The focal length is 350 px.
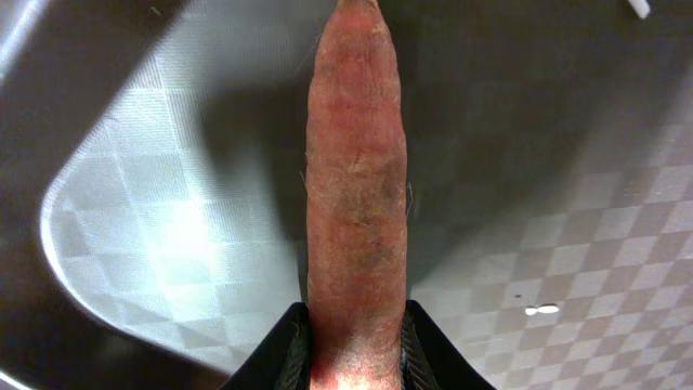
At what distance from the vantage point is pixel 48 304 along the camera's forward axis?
0.08m

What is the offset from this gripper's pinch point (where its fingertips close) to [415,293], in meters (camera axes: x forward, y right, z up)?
(0.010, 0.021, 0.004)

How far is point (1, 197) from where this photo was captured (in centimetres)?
6.8

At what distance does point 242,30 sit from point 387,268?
0.179ft

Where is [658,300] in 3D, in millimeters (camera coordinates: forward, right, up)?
(130, 116, -39)

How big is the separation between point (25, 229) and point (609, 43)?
0.13 meters

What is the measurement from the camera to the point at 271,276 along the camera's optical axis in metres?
0.09

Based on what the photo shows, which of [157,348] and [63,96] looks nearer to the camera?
[63,96]

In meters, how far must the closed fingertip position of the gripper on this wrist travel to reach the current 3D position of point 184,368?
0.05

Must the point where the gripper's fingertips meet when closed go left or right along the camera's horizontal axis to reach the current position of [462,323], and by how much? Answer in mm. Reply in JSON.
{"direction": "right", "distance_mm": 39}

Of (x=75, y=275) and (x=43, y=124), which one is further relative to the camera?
(x=75, y=275)

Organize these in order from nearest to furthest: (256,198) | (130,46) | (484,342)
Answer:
1. (130,46)
2. (256,198)
3. (484,342)

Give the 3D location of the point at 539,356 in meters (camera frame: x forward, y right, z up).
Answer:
(0.136, 0.074, -0.063)

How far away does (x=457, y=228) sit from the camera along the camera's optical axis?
3.76 inches

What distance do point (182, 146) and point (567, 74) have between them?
86mm

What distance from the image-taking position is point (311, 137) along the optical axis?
0.07m

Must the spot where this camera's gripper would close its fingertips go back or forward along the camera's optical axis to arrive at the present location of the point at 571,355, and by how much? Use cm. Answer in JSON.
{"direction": "forward", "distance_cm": 4.4}

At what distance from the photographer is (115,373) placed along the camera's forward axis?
0.09 m

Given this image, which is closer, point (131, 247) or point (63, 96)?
point (63, 96)

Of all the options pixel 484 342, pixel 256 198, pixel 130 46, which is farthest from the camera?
pixel 484 342

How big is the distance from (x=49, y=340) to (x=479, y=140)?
113 millimetres

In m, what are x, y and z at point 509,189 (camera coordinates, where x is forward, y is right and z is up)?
(0.092, 0.042, 0.002)

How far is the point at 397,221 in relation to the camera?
7.5 centimetres

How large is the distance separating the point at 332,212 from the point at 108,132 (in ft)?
0.15

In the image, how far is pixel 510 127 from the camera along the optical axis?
0.08 metres

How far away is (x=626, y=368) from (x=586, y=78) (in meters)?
0.14

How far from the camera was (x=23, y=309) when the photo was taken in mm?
79
